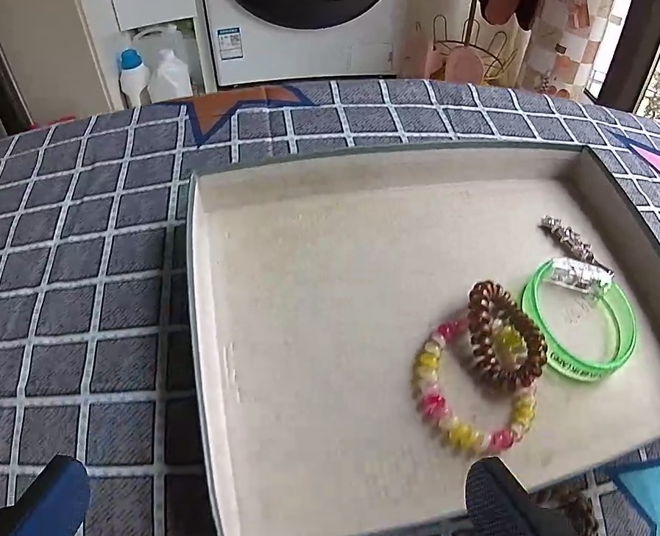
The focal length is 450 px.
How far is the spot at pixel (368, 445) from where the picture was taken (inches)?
That's 7.7 inches.
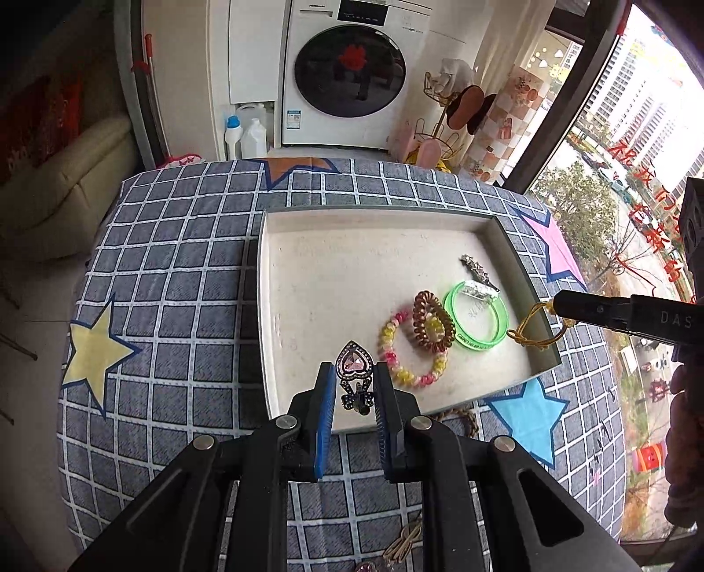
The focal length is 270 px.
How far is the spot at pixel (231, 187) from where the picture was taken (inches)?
That's 12.1 inches.
